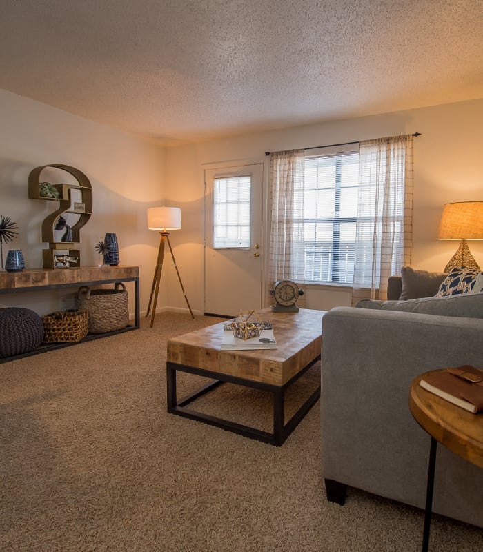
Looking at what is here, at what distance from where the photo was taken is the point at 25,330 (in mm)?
3131

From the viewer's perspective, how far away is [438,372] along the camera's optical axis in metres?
0.99

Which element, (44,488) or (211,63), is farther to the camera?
(211,63)

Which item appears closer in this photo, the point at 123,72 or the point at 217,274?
the point at 123,72

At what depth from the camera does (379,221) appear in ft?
12.5

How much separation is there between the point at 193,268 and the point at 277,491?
398cm

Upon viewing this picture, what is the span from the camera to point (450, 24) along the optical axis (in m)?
2.28

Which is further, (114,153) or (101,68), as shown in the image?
(114,153)

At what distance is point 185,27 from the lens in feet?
7.67

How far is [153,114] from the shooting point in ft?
12.9

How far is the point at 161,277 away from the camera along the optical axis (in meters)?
5.32

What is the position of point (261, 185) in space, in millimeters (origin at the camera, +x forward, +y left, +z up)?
(4578, -267, 1183)

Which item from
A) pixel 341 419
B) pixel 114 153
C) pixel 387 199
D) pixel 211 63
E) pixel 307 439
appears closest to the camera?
pixel 341 419

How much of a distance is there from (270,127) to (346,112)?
97 cm

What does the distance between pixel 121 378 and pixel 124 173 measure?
9.85ft

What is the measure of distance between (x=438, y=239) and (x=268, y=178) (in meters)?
2.13

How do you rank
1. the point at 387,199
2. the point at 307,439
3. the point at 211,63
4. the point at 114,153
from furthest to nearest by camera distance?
the point at 114,153, the point at 387,199, the point at 211,63, the point at 307,439

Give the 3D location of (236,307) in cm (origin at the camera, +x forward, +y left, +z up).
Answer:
(488, 7, -44)

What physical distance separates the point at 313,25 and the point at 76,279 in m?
3.02

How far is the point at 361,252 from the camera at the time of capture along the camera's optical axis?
3.94m

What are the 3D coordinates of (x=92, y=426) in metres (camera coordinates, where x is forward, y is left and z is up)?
(1.97, 0.84, -0.85)

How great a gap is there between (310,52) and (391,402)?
8.41ft

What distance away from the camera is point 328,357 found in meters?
1.31
